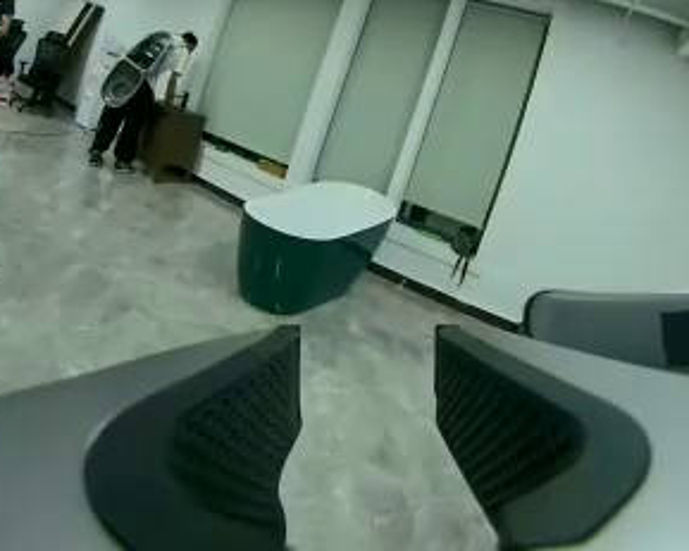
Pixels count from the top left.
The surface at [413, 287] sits 305.1 cm from the camera.
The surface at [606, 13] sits 193.3 cm from the camera.
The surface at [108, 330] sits 144.4 cm from the camera.
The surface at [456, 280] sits 290.0 cm from the camera.
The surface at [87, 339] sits 133.7 cm from the camera.
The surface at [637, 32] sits 187.7 cm from the camera.
